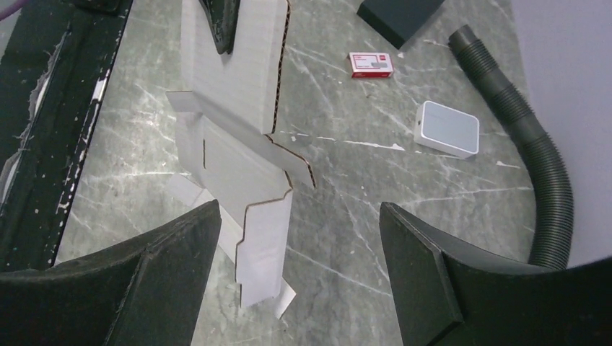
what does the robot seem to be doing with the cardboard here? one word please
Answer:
folding
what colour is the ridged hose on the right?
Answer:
the ridged hose is black.
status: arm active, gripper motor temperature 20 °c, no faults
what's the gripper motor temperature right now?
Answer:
the gripper motor is at 20 °c.
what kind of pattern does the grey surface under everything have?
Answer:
a mottled, marble-like pattern with pale streaks
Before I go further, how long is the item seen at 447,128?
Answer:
Roughly 4.4 inches.
